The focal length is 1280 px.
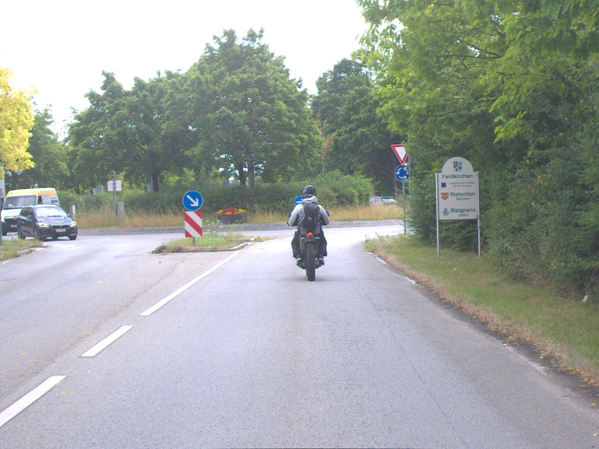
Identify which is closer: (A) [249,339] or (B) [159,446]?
(B) [159,446]

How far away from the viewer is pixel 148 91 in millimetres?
68601

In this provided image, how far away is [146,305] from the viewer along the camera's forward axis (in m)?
18.3

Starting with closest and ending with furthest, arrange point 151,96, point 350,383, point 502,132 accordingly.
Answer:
1. point 350,383
2. point 502,132
3. point 151,96

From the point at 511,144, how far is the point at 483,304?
931 cm

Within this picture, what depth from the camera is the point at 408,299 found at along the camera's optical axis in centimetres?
1940

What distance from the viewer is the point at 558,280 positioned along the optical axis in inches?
825

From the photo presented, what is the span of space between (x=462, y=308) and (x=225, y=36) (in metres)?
47.8

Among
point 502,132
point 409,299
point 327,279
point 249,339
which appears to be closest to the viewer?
point 249,339

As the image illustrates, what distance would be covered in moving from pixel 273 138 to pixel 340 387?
56738mm

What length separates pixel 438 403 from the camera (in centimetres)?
970

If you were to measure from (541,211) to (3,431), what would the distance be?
14970mm

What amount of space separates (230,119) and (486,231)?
2775 cm

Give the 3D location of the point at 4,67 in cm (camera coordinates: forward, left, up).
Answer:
(3860, 885, 469)

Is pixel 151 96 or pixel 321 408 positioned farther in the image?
pixel 151 96

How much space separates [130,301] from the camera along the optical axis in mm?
19034

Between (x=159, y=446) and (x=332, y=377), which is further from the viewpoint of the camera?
(x=332, y=377)

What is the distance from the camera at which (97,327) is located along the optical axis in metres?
15.0

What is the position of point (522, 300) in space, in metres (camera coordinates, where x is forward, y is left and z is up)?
(18.74, -3.26, -1.10)

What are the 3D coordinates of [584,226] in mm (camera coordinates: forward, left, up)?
(18319, -4075, -37)

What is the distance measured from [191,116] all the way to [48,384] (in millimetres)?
53361

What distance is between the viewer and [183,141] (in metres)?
67.3

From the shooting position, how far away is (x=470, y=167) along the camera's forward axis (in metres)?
32.6
